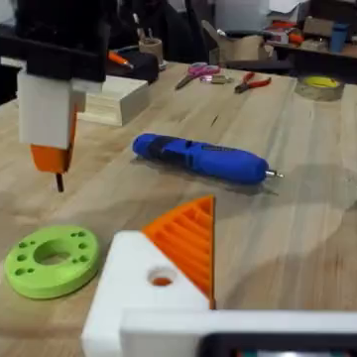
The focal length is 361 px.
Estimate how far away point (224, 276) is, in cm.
36.8
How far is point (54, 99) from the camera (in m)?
0.239
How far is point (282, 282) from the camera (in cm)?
36.4
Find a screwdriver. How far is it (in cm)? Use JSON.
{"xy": [201, 161], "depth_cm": 50.1}
